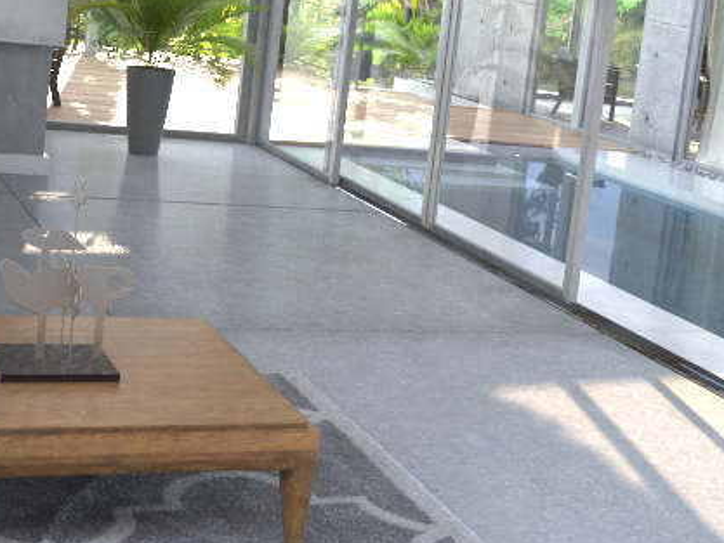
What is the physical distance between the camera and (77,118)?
38.2ft

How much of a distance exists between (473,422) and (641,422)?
0.66 m

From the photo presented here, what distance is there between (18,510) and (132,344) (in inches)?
24.6

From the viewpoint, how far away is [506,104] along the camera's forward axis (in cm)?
815

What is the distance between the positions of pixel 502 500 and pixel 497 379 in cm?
138

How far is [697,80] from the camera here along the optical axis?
1396cm

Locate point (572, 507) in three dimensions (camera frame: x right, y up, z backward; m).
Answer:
(0.63, -0.70, -4.58)

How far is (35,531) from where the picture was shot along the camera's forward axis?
403 cm

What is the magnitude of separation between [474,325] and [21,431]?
3.31 m

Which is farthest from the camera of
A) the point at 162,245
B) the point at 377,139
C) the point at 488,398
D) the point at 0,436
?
the point at 377,139

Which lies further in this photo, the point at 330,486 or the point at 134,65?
the point at 134,65

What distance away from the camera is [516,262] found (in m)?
7.98

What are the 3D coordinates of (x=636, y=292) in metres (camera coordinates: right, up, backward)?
(1.48, -0.12, -8.22)

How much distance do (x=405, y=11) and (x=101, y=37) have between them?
9.73 ft

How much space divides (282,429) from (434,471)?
0.96m

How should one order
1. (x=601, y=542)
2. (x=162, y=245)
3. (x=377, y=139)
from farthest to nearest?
(x=377, y=139)
(x=162, y=245)
(x=601, y=542)

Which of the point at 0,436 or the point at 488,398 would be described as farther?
the point at 488,398

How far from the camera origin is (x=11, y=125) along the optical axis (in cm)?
950

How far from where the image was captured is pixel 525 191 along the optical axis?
7906 millimetres

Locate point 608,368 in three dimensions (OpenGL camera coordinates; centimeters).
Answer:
(101, -40, -627)

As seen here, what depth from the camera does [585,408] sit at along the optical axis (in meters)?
5.65

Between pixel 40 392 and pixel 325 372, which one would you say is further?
pixel 325 372

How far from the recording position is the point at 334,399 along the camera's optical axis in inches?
215
